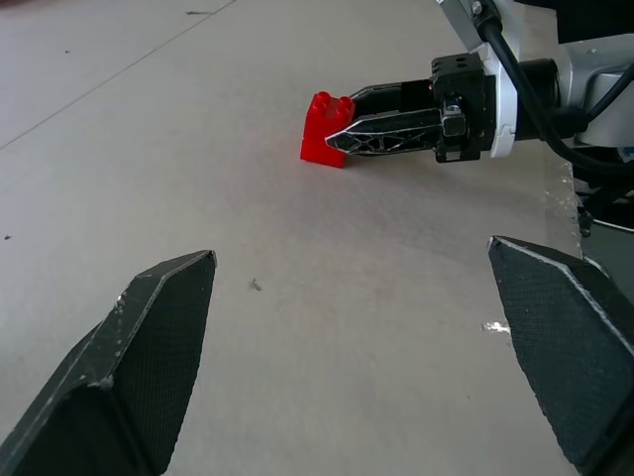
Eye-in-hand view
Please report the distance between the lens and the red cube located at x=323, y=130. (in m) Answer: approximately 0.266m
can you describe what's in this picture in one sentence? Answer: a black robot gripper reaches in from the right to a small red toy block on a pale, scuffed surface, with the camera's own dark gripper fingers showing at the bottom corners.
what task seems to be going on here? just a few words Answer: robot arm gripping a toy block
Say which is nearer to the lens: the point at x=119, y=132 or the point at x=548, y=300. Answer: the point at x=548, y=300
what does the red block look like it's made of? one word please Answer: plastic
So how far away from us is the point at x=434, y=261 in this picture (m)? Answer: approximately 0.228m
